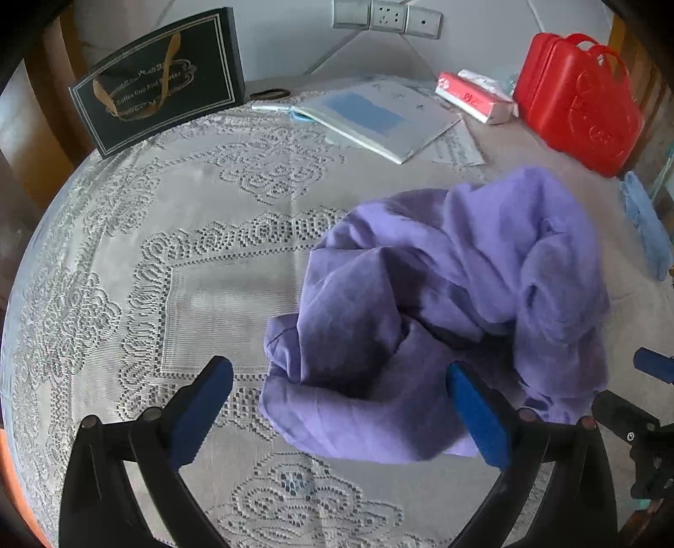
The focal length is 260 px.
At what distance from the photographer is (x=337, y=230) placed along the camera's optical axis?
181 millimetres

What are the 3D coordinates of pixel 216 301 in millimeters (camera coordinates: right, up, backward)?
(-83, -13, -170)

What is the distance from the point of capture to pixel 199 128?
282 mm

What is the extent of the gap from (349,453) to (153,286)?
0.188m

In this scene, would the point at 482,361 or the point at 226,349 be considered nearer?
the point at 482,361

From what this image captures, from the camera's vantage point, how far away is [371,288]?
129 mm

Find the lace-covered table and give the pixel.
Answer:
(202,295)

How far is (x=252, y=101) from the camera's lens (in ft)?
1.026

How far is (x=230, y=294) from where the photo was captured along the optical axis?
0.567ft

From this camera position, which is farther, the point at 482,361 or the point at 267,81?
the point at 267,81

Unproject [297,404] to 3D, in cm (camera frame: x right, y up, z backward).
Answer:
(-1.6, -5.2, -10.3)

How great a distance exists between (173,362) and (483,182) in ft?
1.082

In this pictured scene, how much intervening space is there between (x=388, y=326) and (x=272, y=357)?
0.209 ft

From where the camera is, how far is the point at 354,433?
0.091 meters

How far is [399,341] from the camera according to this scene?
128 mm

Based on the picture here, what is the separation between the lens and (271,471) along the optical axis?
0.121 m

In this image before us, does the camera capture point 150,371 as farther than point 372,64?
No

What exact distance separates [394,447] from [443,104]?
451 millimetres

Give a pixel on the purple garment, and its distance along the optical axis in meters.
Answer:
(442, 312), 0.130 meters
